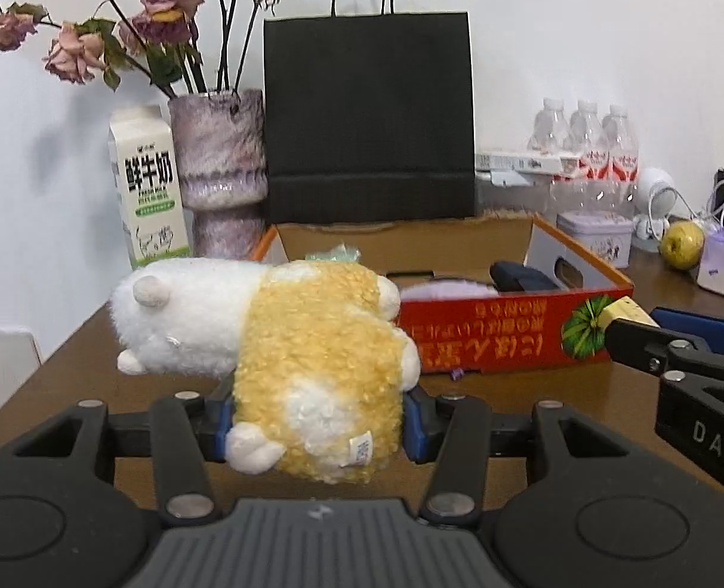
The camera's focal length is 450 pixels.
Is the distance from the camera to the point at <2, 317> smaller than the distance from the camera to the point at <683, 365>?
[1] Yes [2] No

2

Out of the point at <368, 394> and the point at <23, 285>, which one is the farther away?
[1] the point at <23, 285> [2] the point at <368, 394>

1

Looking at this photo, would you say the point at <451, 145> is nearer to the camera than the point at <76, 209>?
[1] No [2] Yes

2

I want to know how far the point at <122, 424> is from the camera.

4 inches.

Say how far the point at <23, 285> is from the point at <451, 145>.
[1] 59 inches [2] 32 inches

2

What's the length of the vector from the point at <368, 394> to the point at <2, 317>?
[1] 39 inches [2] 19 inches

1

